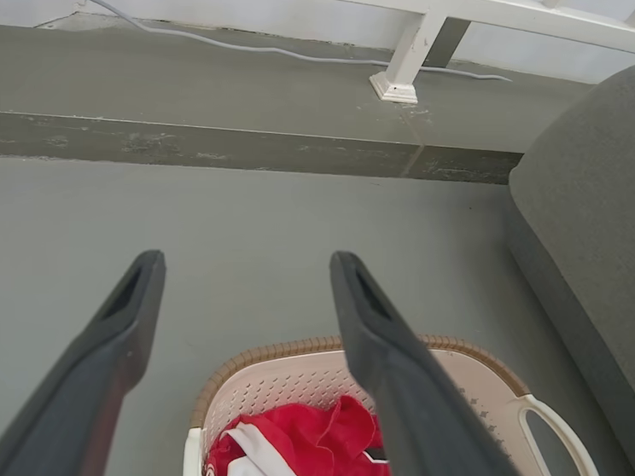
### Depth estimate for pixel (194, 240), please. Say it as you would aloud.
Five hundred twenty-seven millimetres

### If I'm looking through this camera, how far away is pixel (276, 221)? Say it as you would aloud.
Five hundred ninety-two millimetres

### Work out how far pixel (628, 355) is from pixel (183, 224). Say it as you would aloud.
Five hundred eleven millimetres

### Give me the depth of pixel (560, 441). Say it as you would aloud.
Five hundred ten millimetres

